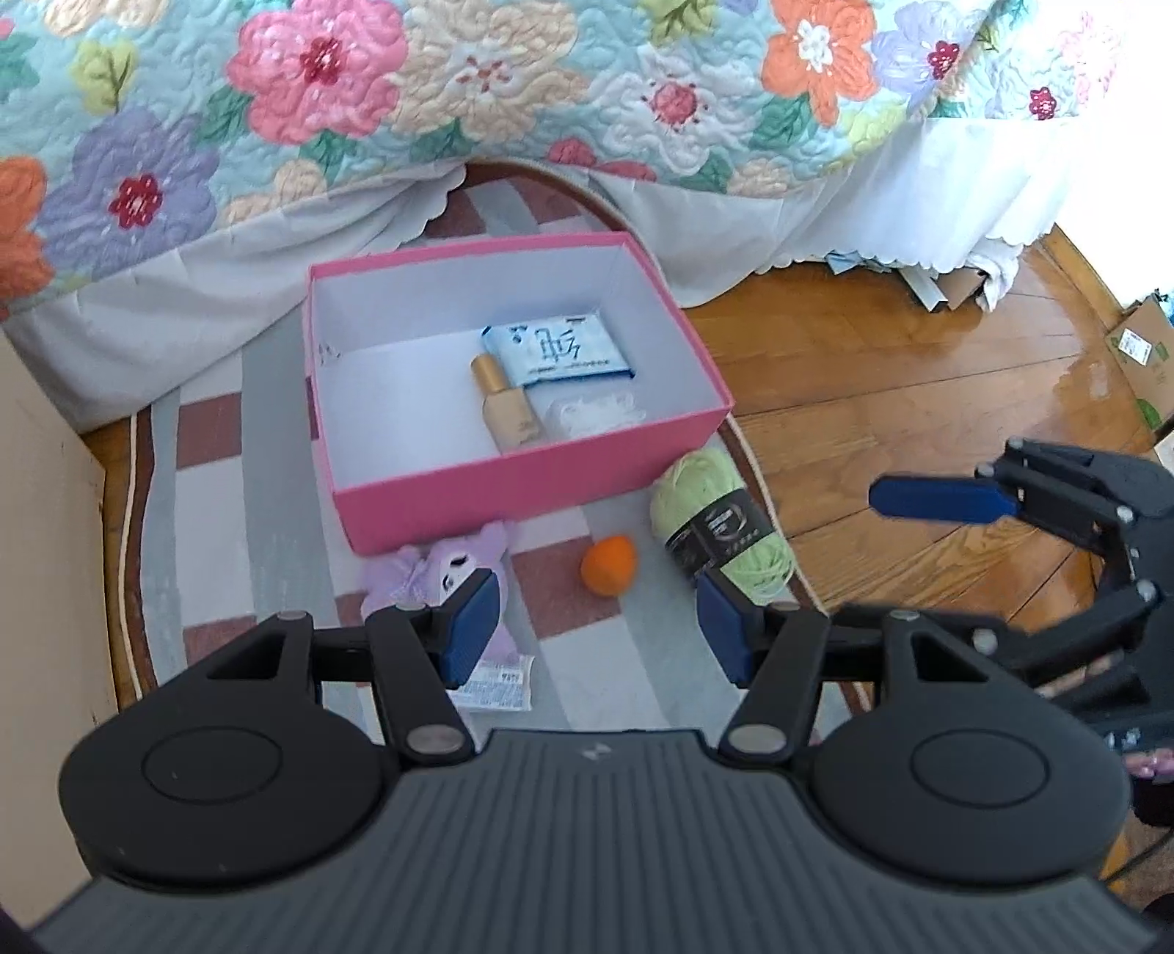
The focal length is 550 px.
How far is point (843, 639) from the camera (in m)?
0.087
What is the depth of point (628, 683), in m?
0.381
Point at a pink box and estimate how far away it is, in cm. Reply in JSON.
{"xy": [425, 478], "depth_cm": 31.2}
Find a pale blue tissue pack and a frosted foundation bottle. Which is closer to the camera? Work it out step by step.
Pale blue tissue pack: pixel (569, 346), depth ≈ 50.8 cm
Frosted foundation bottle: pixel (507, 412), depth ≈ 43.9 cm
Depths: 43.9 < 50.8
Closer to the camera: frosted foundation bottle
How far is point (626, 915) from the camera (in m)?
0.037
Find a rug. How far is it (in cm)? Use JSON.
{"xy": [234, 534], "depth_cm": 35.7}
